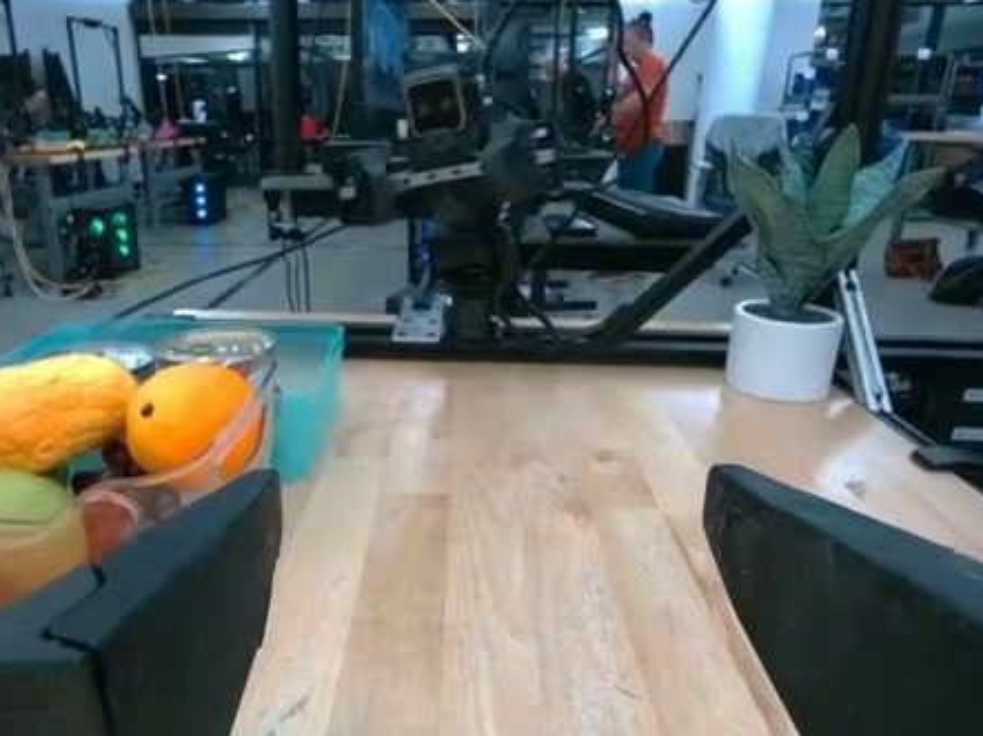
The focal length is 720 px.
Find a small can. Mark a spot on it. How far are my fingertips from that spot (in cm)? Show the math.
Where the fingertips would meet: pixel (493, 493), depth ≈ 11.0 cm
Small can: pixel (236, 349), depth ≈ 52.2 cm
Ahead = object depth - fingertip depth = 52.2 - 11.0 = 41.2 cm
Right of the fingertips ≈ -14.9 cm
Down from the fingertips ≈ -3.2 cm
Straight-line distance = √(ahead² + right² + down²) = √(41.2² + (-14.9)² + (-3.2)²) = 43.9 cm
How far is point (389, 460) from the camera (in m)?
0.54
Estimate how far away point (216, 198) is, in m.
4.80
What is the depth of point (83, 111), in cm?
433.7
